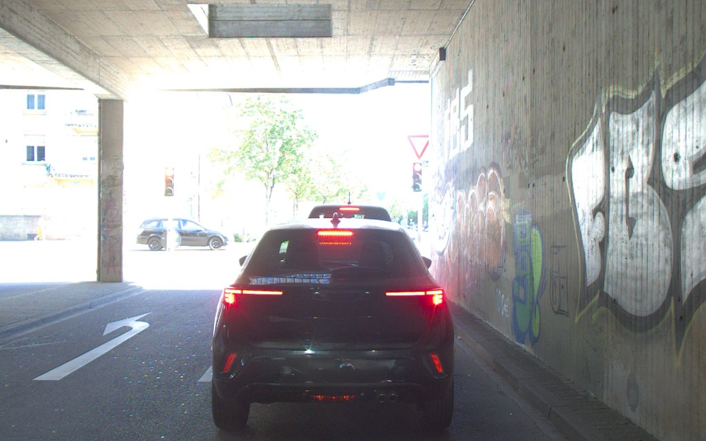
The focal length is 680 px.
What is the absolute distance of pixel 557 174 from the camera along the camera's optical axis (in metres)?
6.91

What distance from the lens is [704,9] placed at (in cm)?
413

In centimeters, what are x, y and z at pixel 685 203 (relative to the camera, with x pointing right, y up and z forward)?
(214, 10, 435)

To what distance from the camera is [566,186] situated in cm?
662

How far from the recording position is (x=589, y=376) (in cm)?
601

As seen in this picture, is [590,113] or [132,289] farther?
[132,289]

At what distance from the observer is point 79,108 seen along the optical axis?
1881 inches

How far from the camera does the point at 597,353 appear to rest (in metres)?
5.83

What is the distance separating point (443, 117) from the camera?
1432 cm

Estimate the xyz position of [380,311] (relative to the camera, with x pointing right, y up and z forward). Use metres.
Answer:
(0.18, -0.59, 4.59)

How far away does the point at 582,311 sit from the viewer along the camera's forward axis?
6.17m

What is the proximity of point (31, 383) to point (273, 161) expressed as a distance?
157 feet

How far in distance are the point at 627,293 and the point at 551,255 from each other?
1.84m

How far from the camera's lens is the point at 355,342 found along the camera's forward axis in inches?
181

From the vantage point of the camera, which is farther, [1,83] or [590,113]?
[1,83]

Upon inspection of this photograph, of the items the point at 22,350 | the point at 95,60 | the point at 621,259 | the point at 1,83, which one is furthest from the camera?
the point at 1,83

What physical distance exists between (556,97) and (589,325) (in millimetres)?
2330

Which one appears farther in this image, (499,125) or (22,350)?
(499,125)

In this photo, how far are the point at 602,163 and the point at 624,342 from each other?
4.78 feet

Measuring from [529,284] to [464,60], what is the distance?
5.35 meters

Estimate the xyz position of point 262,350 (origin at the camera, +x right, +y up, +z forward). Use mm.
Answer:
(-621, -847, 4673)

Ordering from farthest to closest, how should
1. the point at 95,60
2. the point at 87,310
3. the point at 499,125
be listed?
the point at 95,60
the point at 87,310
the point at 499,125

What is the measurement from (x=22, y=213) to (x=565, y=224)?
1888 inches
